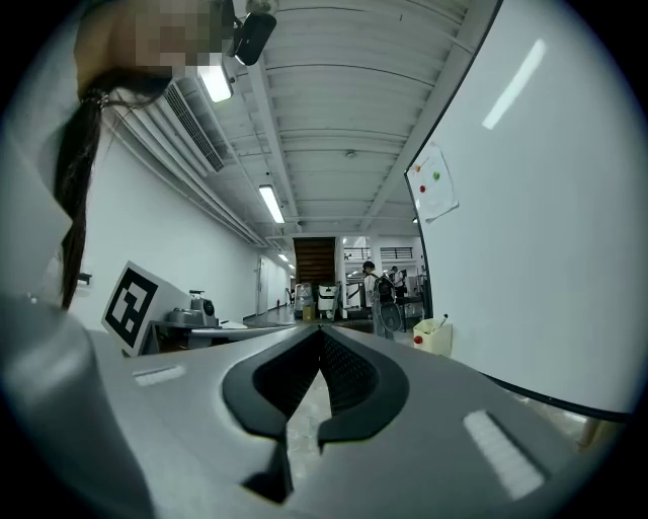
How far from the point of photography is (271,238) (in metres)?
3.860

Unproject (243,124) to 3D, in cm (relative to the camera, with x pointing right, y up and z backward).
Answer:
(-88.7, 144.6, -123.7)

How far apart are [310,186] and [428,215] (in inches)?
90.05

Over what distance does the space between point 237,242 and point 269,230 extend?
872 millimetres

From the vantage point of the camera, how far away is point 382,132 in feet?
4.754

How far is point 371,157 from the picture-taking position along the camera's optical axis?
1.866 meters

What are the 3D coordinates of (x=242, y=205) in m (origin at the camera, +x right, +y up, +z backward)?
(-1.650, 1.028, -2.766)

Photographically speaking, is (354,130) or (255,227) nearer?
(354,130)

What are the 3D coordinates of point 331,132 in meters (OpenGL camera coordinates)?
(0.079, 1.444, -1.489)

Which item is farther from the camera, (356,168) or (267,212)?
(267,212)

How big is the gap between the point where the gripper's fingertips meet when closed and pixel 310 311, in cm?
404.6

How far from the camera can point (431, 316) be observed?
53.0cm

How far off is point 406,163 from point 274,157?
1682 mm

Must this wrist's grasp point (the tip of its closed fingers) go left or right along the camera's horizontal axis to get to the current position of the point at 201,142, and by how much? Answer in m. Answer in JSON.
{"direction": "left", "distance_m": 1.345}

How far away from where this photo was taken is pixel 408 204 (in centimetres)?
299.5

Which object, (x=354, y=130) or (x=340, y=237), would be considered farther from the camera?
(x=340, y=237)

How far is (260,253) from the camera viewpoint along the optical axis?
14.115 ft

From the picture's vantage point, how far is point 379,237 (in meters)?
3.761

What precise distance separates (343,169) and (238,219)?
2.121 metres

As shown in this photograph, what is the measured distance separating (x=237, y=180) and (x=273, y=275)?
3.063m

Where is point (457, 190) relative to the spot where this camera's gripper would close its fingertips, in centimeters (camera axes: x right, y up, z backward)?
(44.1, 27.1, -27.7)

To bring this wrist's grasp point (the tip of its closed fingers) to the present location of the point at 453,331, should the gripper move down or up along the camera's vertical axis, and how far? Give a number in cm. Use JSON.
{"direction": "down", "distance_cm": 21.0}

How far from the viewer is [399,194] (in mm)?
2672

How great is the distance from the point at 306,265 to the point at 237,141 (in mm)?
3569

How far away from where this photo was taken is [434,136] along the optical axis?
0.422 m

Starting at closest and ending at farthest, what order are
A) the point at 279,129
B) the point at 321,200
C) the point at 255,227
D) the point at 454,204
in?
the point at 454,204 < the point at 279,129 < the point at 321,200 < the point at 255,227

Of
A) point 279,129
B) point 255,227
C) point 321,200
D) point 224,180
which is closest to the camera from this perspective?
point 279,129
